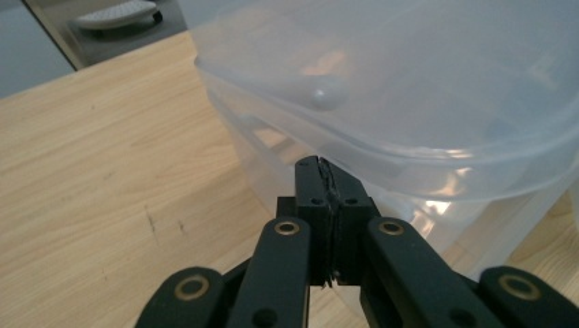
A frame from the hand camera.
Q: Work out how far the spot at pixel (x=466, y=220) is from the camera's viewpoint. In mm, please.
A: roughly 229mm
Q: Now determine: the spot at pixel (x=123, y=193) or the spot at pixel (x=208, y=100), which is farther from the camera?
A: the spot at pixel (x=208, y=100)
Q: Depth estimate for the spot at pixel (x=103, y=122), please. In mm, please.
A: roughly 329mm
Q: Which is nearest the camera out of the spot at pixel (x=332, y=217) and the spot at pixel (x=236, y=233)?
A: the spot at pixel (x=332, y=217)
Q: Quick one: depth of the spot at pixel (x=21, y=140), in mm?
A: roughly 319mm
